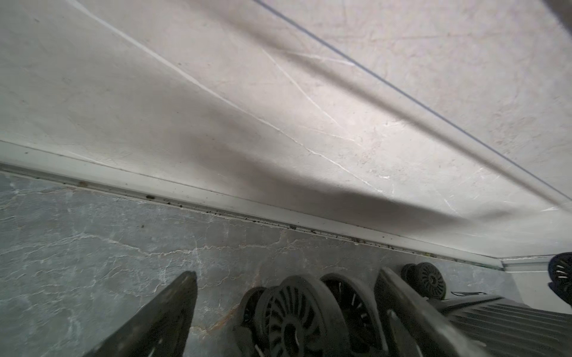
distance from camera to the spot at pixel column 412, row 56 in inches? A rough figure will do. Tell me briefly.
The distance from the camera to the spot at pixel column 412, row 56 is 4 inches.
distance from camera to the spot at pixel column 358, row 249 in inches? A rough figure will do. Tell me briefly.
The distance from the camera to the spot at pixel column 358, row 249 is 14 inches.
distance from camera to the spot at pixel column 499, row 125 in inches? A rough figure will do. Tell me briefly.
The distance from the camera to the spot at pixel column 499, row 125 is 6 inches.
